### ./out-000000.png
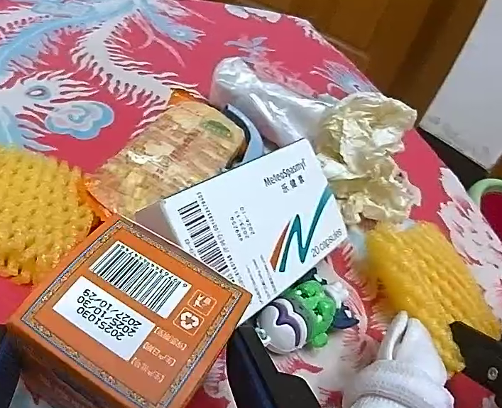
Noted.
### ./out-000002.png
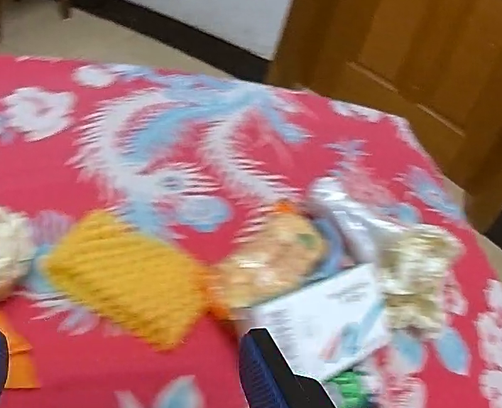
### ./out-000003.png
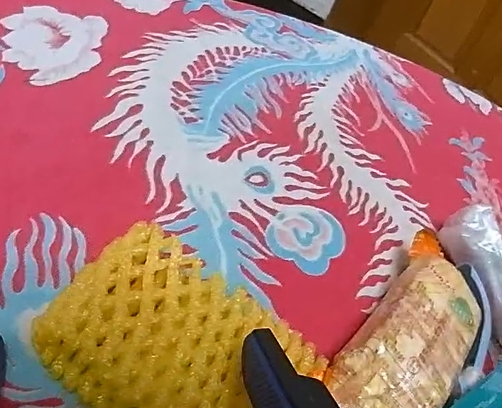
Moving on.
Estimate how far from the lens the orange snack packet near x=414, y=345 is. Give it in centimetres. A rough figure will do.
Depth: 14 centimeters.
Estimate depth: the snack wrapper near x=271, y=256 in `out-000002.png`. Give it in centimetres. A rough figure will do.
I'd say 25 centimeters.
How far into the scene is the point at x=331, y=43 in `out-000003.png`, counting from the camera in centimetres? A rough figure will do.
Close to 30 centimeters.
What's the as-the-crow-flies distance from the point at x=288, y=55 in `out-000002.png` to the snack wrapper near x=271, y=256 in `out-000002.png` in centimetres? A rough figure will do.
Around 136 centimeters, point to point.
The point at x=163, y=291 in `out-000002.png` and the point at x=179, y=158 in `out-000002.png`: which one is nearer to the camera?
The point at x=163, y=291 in `out-000002.png` is nearer the lens.
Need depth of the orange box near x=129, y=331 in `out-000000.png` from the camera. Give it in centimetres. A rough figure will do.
It's about 9 centimeters away.
